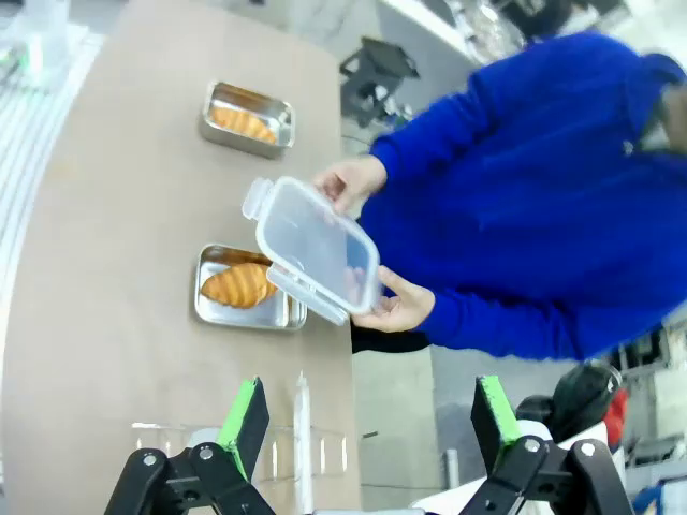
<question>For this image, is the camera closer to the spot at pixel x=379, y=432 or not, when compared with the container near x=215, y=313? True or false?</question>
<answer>False.</answer>
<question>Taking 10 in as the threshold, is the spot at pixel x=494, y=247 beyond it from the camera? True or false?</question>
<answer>True.</answer>
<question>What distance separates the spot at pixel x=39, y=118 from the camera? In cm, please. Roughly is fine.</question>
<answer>63 cm.</answer>
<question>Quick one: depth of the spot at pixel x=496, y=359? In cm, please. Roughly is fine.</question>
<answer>239 cm.</answer>
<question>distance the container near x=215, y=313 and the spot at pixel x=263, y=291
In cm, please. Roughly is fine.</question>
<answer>9 cm.</answer>
